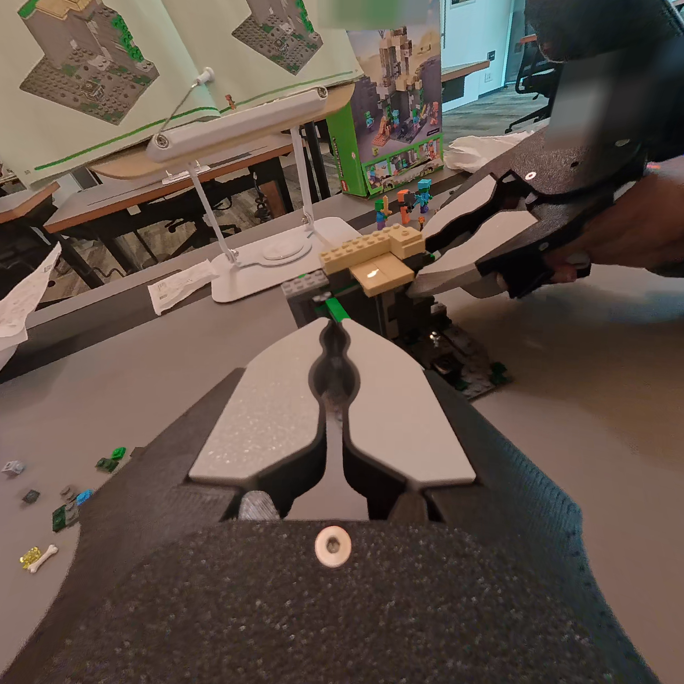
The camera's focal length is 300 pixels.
Is the spot at (258, 75) or the spot at (9, 101) the nearer one? Tell me briefly.
Closer: the spot at (9, 101)
What's the camera's distance to the spot at (207, 141), in millimeters? Answer in a sentence.
It's about 303 mm away.
Estimate depth: the spot at (136, 246). I need it in millimeters. Tell me briefly.
2884 mm from the camera.
If I'm looking through this camera, how far away is the spot at (384, 278), in millimeters? Tell me briefly.
188 mm from the camera.
